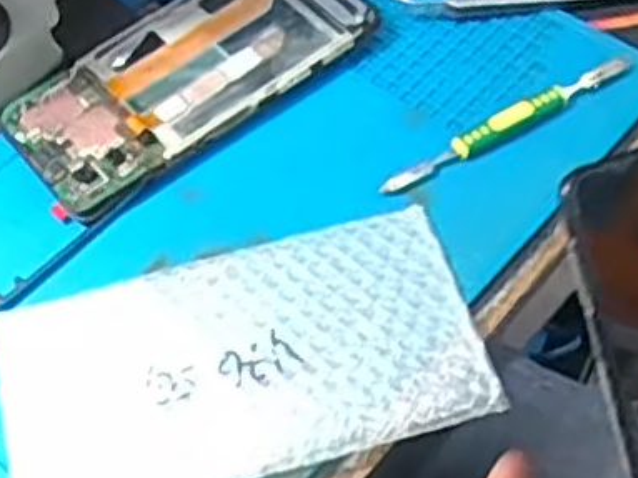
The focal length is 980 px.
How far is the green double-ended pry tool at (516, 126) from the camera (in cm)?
40.4
